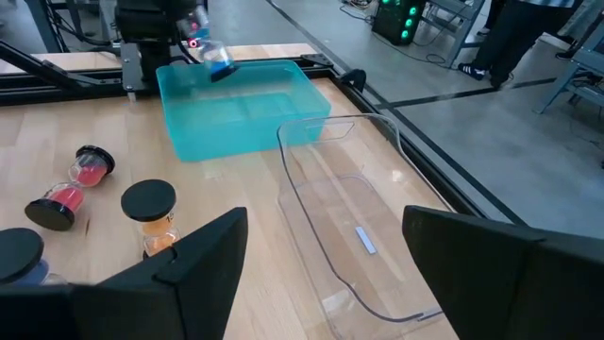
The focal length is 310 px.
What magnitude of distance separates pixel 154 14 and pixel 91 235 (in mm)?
343

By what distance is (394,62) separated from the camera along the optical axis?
2.96 m

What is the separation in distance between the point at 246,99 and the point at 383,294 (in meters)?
0.43

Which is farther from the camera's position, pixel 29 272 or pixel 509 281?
pixel 29 272

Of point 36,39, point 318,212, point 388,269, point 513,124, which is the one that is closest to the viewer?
point 388,269

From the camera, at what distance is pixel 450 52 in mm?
3117

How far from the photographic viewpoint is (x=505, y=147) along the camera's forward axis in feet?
7.09

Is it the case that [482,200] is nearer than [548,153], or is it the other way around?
[482,200]

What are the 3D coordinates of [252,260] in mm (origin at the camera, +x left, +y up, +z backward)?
(56, -108, -359)

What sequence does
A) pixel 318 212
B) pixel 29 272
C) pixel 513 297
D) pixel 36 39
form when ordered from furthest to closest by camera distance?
pixel 36 39 > pixel 318 212 > pixel 29 272 > pixel 513 297

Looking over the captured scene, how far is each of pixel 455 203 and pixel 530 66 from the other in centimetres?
391.0

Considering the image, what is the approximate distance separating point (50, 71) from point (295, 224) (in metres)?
0.46

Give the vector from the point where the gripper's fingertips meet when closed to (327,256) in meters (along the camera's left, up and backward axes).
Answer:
(-0.022, -0.090, -0.267)

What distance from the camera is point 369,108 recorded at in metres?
0.62

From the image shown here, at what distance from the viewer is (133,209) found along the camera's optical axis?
0.27 m

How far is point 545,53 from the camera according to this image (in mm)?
3770

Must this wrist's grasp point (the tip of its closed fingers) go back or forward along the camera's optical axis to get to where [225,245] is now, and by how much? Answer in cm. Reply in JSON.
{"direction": "back", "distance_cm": 2.6}

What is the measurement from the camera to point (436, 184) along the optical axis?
49.9 cm

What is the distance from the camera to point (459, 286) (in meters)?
0.08

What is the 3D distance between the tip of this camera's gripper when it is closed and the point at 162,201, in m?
0.22

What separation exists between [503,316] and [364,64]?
2.99 meters

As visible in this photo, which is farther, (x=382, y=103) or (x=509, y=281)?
(x=382, y=103)

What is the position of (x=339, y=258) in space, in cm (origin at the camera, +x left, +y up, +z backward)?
(-4.8, -11.1, -37.8)

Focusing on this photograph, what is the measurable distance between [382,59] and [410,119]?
1.04m

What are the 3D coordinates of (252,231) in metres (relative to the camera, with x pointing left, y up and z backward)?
(0.061, -0.080, -0.388)

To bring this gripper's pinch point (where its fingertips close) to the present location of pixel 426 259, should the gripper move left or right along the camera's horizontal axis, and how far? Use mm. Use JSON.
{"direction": "right", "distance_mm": 27}

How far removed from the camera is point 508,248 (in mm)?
63
